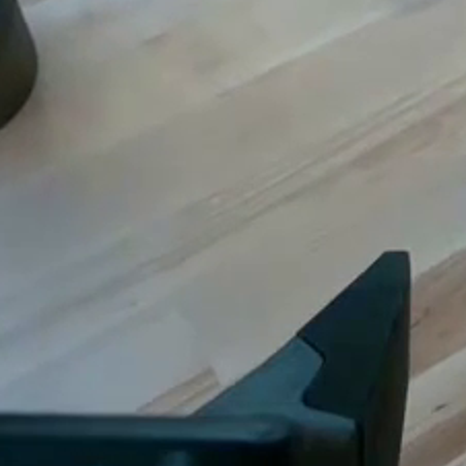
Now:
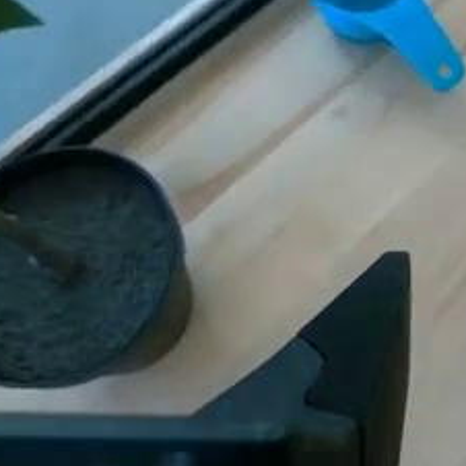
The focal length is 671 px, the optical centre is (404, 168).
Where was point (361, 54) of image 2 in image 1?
out of view
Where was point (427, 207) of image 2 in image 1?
[340, 68]
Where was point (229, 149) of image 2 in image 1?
out of view
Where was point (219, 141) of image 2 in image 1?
out of view
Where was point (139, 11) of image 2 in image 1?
out of view
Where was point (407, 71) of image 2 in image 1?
out of view
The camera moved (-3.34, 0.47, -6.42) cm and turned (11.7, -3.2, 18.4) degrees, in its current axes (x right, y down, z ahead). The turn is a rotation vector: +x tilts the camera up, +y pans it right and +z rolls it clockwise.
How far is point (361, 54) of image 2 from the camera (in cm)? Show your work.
Match in image 1: out of view, so can't triangulate
Depth by eye ~ 49.0 cm
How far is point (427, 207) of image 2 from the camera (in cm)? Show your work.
Match in image 1: (340, 68)
Lens distortion: small
With the camera's turn undone = (340, 68) rotated by (-11.7, 3.2, -18.4) degrees = (371, 223)
Shift in x = 371 - 427 = -56 px
Pixels from centre = 371 - 404 = -33 px
Depth = (focal length * move right - pixels from centre * move ahead) / shift = (671 * (-3.34) - (-33) * (-6.42)) / (-56) = (-2241.14 - 211.86) / (-56) = -2453 / (-56) = 43.8 cm
